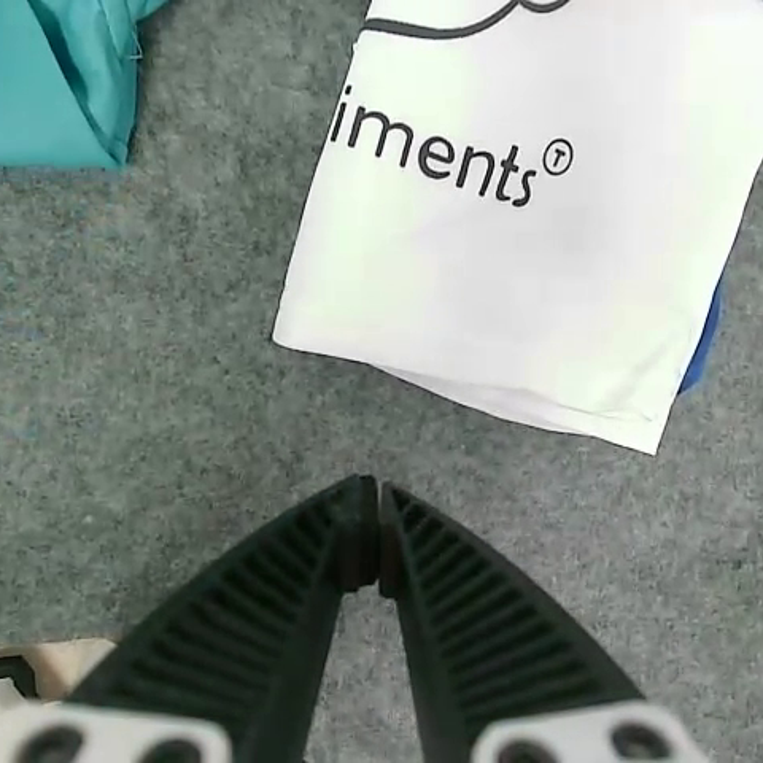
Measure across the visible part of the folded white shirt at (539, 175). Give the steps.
Physical span: about 14.0 cm
Endpoints: (335, 112), (735, 236)
Span in the image = sqrt((735 - 335)^2 + (236 - 112)^2) = 419 px
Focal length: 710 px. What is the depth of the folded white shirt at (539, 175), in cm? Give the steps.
Depth = focal length * physical span / span in the image = 710 * 14.0 / 419 = 23.7 cm
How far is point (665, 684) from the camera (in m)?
0.310
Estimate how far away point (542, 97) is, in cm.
23.4
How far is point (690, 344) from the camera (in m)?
0.248
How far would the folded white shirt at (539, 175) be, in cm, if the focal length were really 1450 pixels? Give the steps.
Depth = focal length * physical span / span in the image = 1450 * 14.0 / 419 = 48.4 cm
